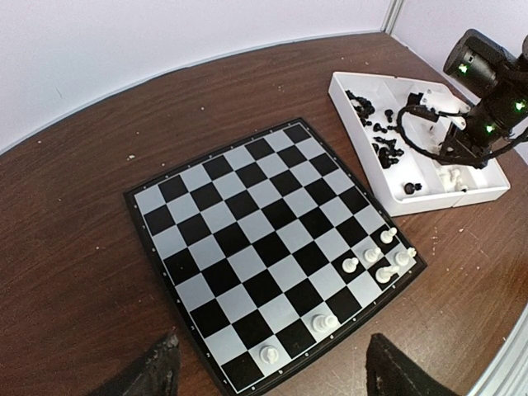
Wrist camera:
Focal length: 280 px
Input: Approach-axis distance from fingertips to the board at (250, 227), please. (in m) Return JSON.
Output: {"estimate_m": 0.213}
Input: Sideways adjustment for the white pawn at (388, 235) (m)? Return JSON. Count left as positive.
Output: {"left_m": -0.137}
Input: Range to the white pawn at (388, 235) (m)? Return JSON.
Output: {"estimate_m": 0.315}
Input: How far should the hand move laterally to line up with the board (m)? Return JSON. Use signs: + is left.
Output: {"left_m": 0.027}
